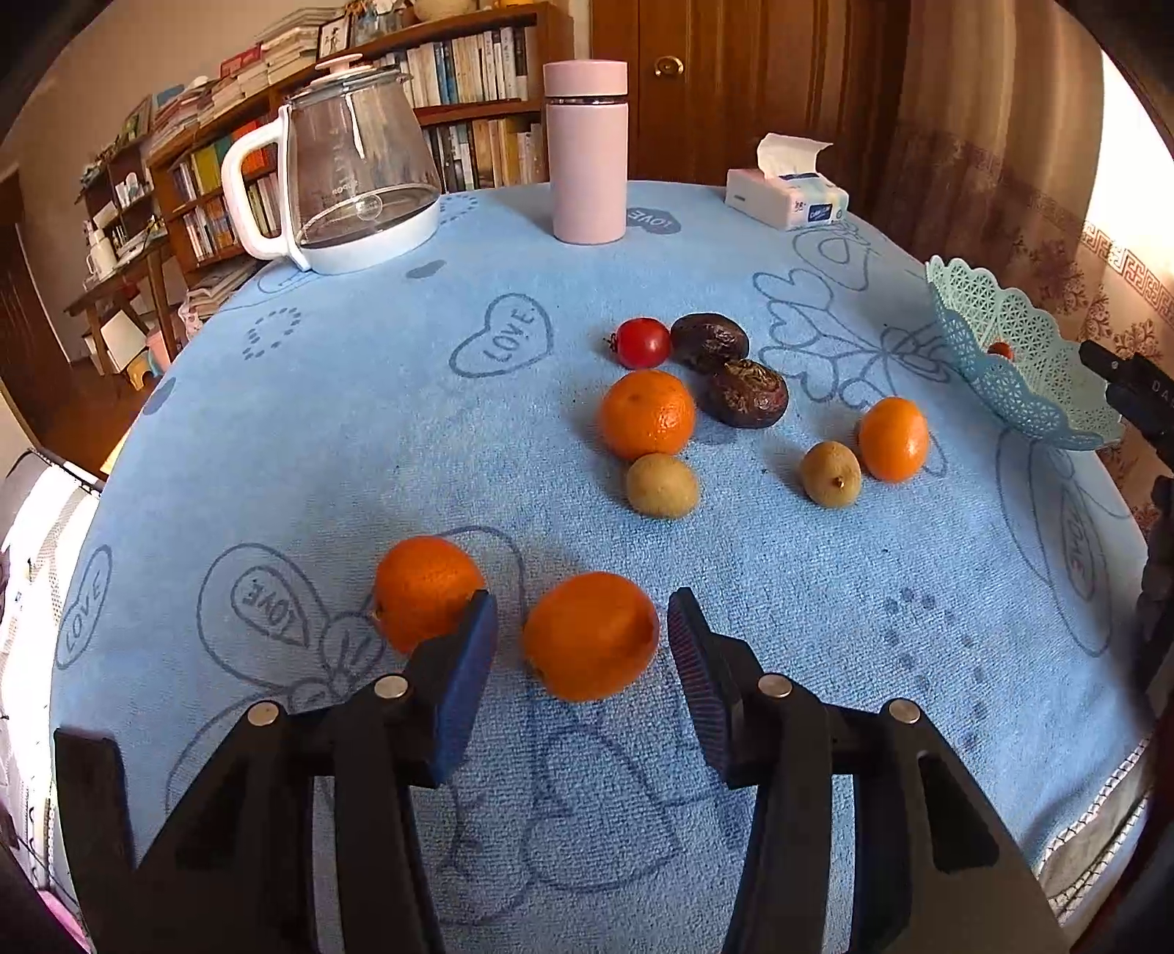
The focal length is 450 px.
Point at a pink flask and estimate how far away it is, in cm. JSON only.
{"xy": [601, 164], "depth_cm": 29.0}
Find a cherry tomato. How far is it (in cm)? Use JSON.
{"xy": [642, 343], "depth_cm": 22.1}
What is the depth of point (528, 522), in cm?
17.6
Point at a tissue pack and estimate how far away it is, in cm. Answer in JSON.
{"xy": [784, 194], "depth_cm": 35.8}
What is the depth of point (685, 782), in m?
0.11
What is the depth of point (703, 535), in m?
0.17
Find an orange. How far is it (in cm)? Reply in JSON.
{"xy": [588, 637], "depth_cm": 10.9}
